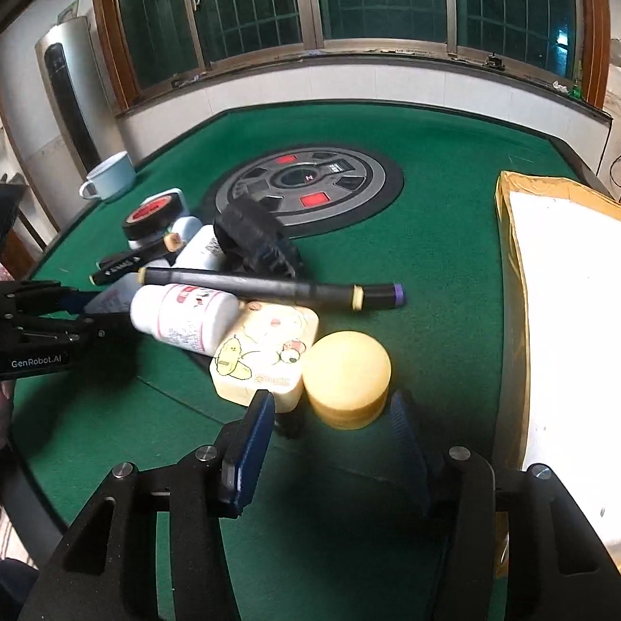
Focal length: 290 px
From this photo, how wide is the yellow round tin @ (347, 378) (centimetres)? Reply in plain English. A grasp on the yellow round tin @ (347, 378) requires a jaw opening of about 3.9 centimetres.
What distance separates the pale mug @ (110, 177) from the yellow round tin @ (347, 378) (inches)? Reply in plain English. The yellow round tin @ (347, 378) lies at a distance from the pale mug @ (110, 177) of about 18.9 inches.
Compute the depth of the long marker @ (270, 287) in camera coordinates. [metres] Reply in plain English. The camera sees the long marker @ (270, 287) at a depth of 0.160 metres.
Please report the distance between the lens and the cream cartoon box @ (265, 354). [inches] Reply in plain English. The cream cartoon box @ (265, 354) sits 5.6 inches from the camera.
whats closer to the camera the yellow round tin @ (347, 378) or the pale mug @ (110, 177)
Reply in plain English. In this photo, of the yellow round tin @ (347, 378) and the pale mug @ (110, 177), the one closer to the camera is the yellow round tin.
